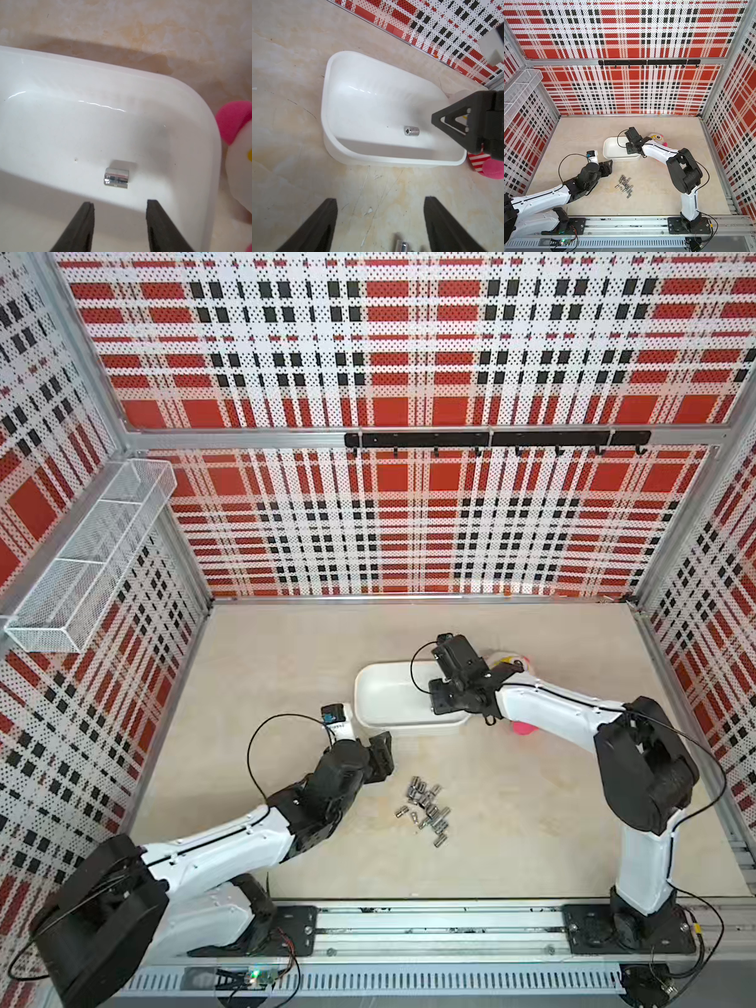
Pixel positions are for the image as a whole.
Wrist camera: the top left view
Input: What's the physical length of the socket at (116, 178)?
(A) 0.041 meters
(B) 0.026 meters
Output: B
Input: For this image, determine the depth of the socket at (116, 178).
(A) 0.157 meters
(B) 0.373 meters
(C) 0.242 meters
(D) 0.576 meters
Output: A
